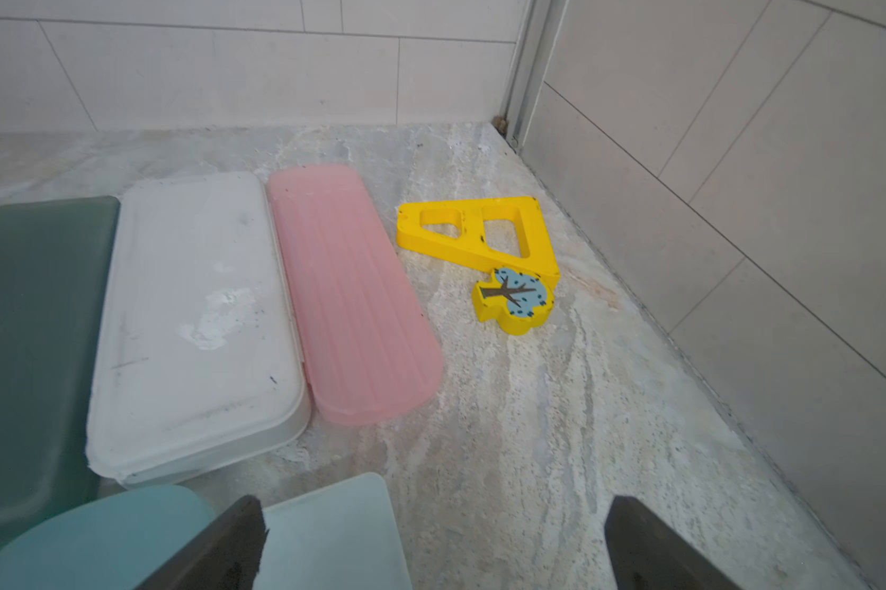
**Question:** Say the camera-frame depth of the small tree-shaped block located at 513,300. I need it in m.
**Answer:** 0.247 m or so.

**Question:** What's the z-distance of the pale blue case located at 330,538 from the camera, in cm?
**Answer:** 15.0 cm from the camera.

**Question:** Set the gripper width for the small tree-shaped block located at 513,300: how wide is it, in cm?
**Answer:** Around 5.3 cm, I'd say.

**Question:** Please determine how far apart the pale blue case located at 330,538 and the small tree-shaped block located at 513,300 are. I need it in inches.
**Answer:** The distance is about 6.6 in.

